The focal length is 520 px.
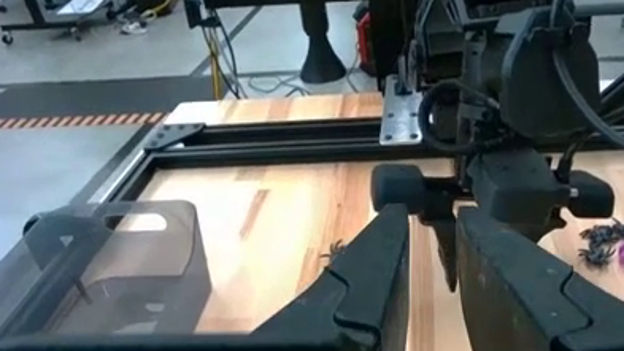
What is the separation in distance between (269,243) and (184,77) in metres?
2.887

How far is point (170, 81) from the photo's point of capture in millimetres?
3195

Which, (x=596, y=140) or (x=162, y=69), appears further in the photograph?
(x=162, y=69)

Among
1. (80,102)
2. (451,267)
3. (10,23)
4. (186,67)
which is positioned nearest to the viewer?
(451,267)

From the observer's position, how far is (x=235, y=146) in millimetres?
667

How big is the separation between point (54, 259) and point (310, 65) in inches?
95.98

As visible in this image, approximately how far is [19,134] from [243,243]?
281.3 cm

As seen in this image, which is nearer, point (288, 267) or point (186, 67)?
point (288, 267)

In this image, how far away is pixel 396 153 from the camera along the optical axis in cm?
60.0

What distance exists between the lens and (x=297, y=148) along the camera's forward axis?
63.2cm

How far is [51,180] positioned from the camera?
2.480 meters

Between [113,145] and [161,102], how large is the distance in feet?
1.413

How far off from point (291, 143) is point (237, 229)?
149 millimetres

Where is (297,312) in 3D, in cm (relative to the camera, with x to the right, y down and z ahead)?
(-0.1, 1.7, 6.5)

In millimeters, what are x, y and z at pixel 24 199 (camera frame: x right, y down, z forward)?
(-1202, 94, 2378)

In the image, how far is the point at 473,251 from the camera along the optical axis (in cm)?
8.6

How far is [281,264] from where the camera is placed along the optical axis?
49.4cm

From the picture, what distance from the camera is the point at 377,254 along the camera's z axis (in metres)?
0.080

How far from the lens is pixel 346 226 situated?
0.522 meters

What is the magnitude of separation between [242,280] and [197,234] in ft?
0.215

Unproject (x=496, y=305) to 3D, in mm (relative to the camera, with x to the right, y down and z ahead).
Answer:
(28, 20, 77)

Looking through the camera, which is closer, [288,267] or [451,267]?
[451,267]

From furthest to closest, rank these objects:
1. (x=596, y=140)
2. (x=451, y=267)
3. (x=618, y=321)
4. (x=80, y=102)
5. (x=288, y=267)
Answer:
(x=80, y=102) > (x=596, y=140) > (x=288, y=267) > (x=451, y=267) > (x=618, y=321)
